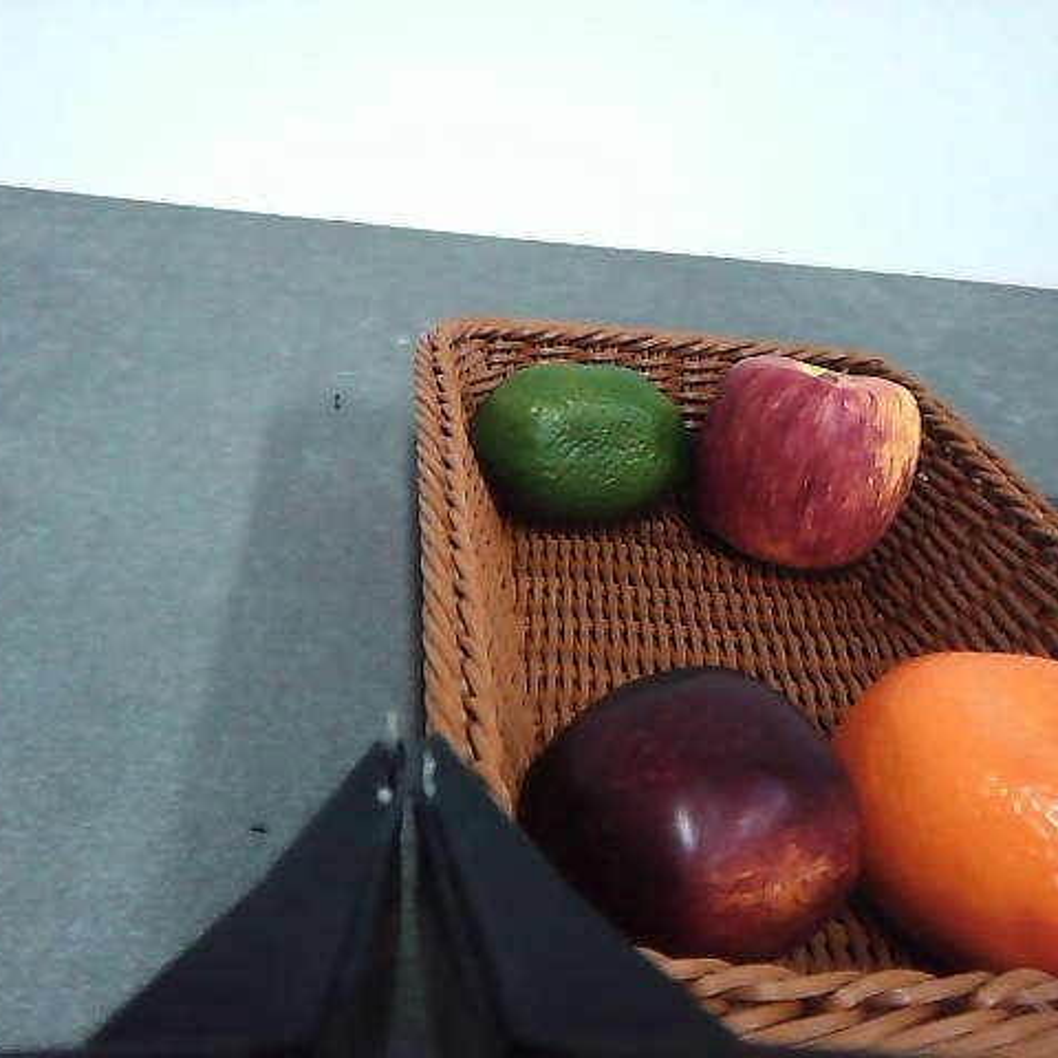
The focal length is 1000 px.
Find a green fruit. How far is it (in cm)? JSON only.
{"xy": [578, 441], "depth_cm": 34.2}
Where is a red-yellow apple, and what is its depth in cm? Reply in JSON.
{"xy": [810, 450], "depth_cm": 32.5}
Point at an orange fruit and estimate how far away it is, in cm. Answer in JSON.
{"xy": [966, 750], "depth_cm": 21.3}
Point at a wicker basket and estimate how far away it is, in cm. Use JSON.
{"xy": [545, 618], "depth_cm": 32.9}
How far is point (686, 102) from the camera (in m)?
0.663
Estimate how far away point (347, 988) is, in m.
0.077
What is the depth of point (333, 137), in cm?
67.4
